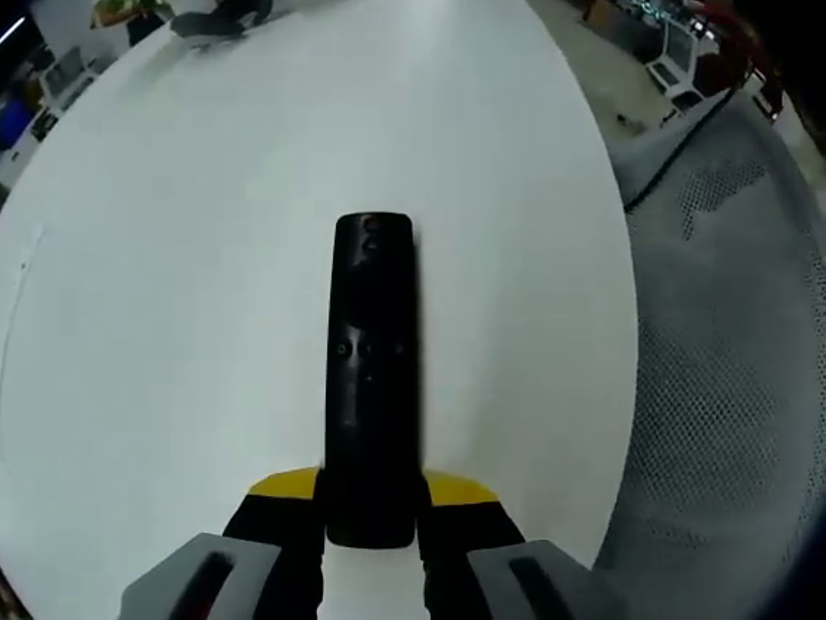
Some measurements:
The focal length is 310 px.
* **object width the black remote control:** 36 mm.
* **the black remote control depth value:** 103 mm.
